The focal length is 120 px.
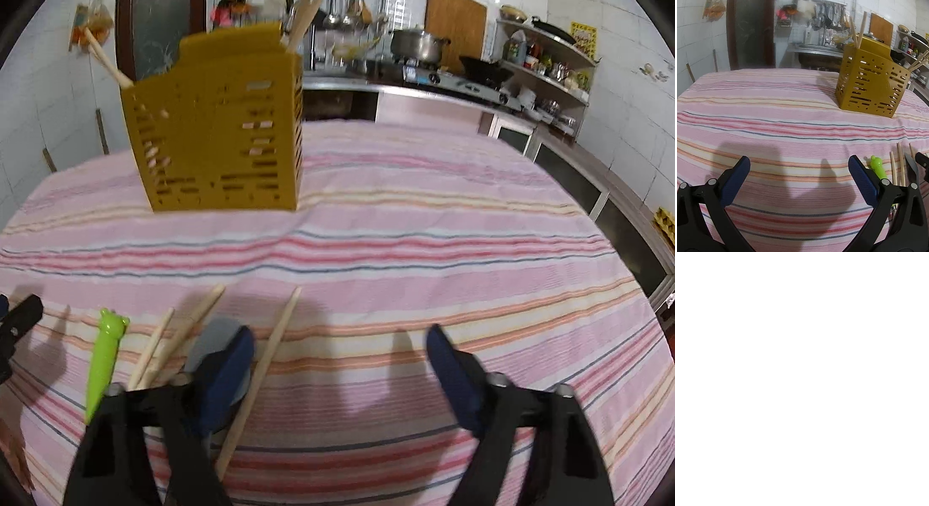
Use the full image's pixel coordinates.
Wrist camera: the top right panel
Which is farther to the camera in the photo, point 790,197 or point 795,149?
point 795,149

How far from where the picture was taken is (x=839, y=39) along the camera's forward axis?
111.7 centimetres

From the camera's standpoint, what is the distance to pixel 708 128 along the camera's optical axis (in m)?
0.160

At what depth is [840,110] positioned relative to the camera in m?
0.233

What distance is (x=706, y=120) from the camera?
17.2 cm

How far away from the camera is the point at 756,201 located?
103mm

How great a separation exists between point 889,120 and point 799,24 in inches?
55.97

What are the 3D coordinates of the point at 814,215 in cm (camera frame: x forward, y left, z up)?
(9.9, -1.3, -9.4)

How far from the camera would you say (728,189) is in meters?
0.063

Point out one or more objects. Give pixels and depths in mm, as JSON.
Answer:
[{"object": "green utensil", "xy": [878, 167], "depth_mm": 134}]

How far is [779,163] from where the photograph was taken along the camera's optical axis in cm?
14.1

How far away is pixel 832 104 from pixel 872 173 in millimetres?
187

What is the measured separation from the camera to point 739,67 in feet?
4.384

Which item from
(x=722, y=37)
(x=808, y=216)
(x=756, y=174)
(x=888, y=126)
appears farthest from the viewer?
(x=722, y=37)

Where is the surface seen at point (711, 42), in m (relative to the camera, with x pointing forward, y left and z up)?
(0.929, 1.196, 1.106)

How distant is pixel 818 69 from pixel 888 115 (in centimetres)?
96.4

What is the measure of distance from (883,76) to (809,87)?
178mm

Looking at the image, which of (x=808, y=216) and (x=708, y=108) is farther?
(x=708, y=108)
